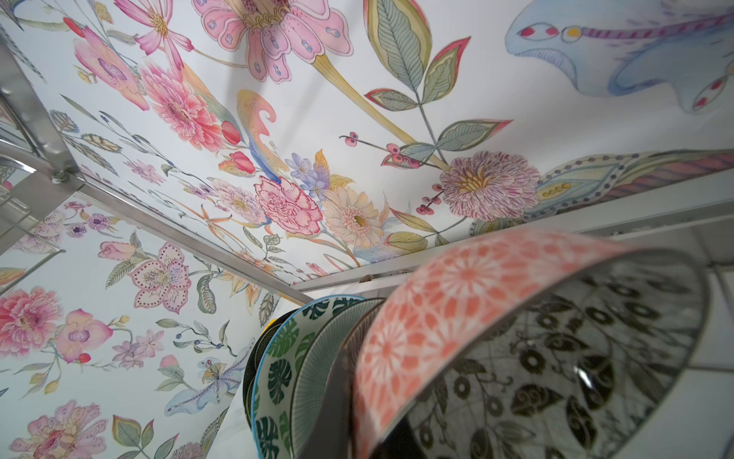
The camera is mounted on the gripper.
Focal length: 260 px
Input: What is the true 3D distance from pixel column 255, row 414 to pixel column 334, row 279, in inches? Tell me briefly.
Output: As the crow flies, pixel column 255, row 414 to pixel column 334, row 279 is 16.2 in.
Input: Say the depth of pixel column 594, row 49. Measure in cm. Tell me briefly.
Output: Pixel column 594, row 49 sits 15.2 cm from the camera.
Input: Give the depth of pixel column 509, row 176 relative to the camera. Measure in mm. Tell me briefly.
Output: The z-distance from the camera to pixel column 509, row 176 is 235 mm.
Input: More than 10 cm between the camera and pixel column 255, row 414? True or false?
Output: true
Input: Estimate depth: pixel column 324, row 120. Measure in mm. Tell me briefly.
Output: From the lens, pixel column 324, row 120 is about 267 mm away.
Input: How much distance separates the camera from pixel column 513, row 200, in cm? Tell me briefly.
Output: Pixel column 513, row 200 appears at a camera distance of 25.0 cm.
